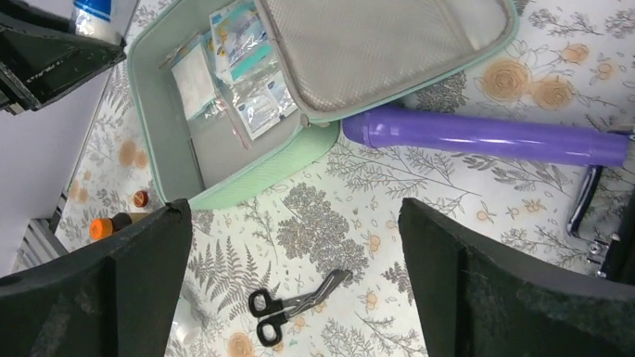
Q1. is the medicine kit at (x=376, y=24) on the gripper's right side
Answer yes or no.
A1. yes

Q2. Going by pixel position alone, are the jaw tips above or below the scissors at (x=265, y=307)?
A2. above

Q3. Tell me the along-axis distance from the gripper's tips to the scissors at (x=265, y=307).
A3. 8.8 cm

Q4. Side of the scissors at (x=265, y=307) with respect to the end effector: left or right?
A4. left

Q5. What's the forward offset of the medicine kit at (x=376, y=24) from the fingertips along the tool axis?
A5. 26.4 cm

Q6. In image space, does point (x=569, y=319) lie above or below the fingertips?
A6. below

